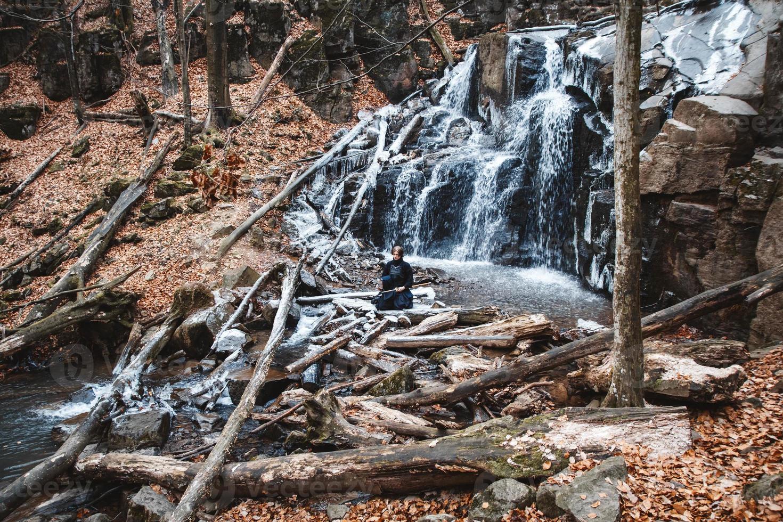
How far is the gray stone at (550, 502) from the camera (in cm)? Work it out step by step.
Opposite edges: (550, 484), (550, 517)
Physical span ~ 27.2 cm
Apparent span = 517 - 484 = 33 px
Focal length ~ 420 px
Depth = focal length * physical span / apparent span = 420 * 27.2 / 33 = 346.2 cm
